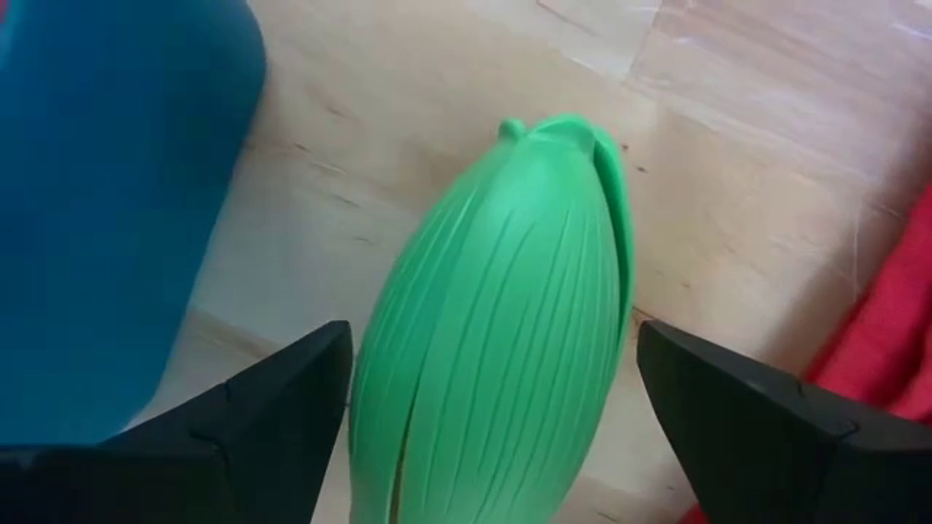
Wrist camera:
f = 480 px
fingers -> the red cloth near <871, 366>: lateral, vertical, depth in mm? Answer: 90 right, 9 down, 4 forward
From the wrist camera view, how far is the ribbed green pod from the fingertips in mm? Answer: 27
